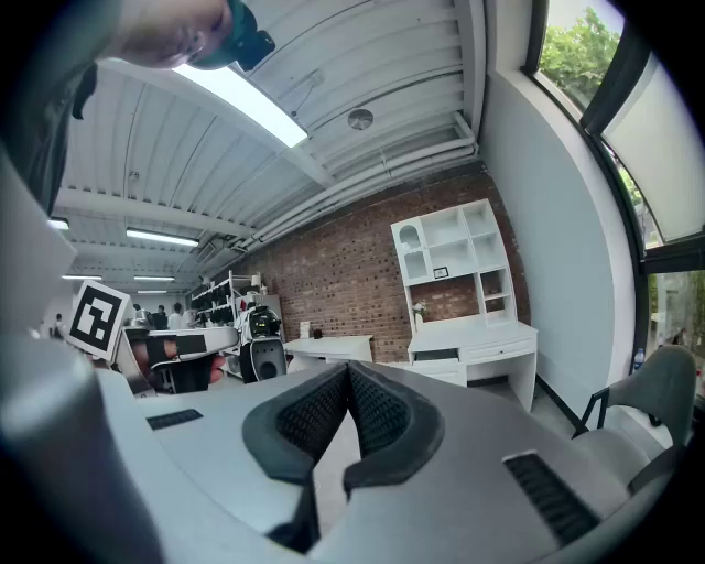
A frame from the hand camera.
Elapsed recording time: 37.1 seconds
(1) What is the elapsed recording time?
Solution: The elapsed recording time is 37.1 seconds.
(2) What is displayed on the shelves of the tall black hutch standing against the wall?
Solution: The hutch is white; it holds a small framed item.
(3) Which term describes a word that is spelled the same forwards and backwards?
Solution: A palindrome
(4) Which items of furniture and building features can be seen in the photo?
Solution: Desks, shelves, a chair, windows, ceiling lights, a wall
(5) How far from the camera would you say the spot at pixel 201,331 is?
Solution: about 13 centimetres
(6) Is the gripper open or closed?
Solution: The gripper is closed, with its fingertips touching.
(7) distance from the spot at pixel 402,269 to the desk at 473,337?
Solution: about 86 centimetres
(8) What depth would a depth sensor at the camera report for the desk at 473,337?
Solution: about 111 centimetres
